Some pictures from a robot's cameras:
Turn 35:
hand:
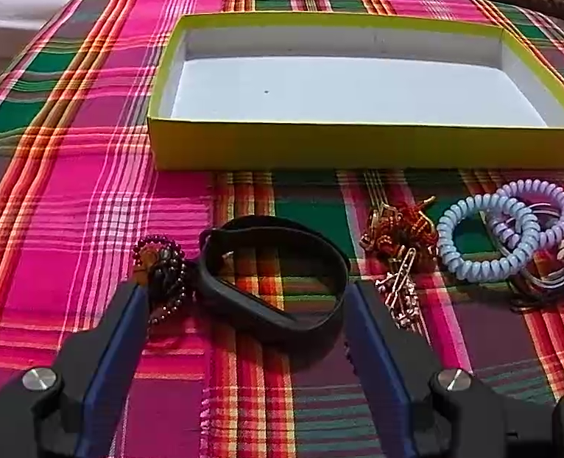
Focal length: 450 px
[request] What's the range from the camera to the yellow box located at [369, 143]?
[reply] 232 mm.
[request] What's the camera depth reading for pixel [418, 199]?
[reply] 237 mm.
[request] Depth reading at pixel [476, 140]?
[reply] 234 mm.
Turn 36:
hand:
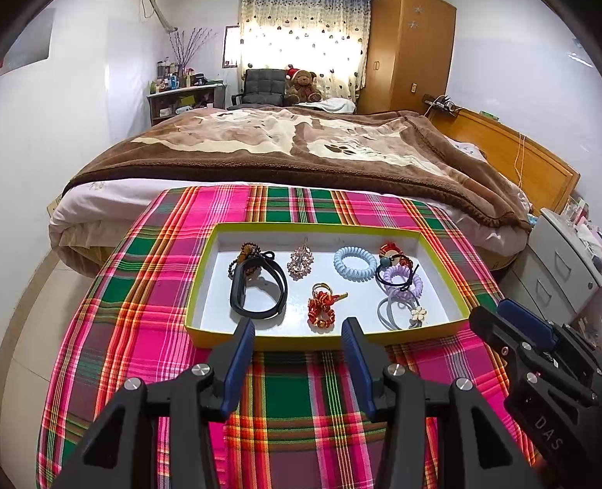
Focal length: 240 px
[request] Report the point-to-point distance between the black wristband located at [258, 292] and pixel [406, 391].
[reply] 194 mm.
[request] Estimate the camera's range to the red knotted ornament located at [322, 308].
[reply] 222 mm.
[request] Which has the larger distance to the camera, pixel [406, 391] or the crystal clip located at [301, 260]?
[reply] The crystal clip located at [301, 260].
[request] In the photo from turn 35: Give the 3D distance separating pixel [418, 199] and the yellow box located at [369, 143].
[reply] 41 mm.
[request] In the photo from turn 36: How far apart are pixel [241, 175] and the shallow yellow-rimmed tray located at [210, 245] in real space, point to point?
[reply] 318 mm.
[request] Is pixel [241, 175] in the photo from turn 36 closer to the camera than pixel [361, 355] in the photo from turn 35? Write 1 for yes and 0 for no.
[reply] 0
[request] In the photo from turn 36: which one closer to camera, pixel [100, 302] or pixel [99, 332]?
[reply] Pixel [99, 332].
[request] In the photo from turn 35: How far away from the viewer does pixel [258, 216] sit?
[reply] 198 mm.
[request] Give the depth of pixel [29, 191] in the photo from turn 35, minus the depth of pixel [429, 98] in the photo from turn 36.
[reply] -1311 mm.
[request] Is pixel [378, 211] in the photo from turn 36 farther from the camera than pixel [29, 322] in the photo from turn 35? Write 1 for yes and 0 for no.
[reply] 1
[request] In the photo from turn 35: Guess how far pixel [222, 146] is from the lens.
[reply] 229 mm.
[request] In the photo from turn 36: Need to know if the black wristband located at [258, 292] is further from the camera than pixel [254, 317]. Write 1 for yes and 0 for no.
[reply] 1
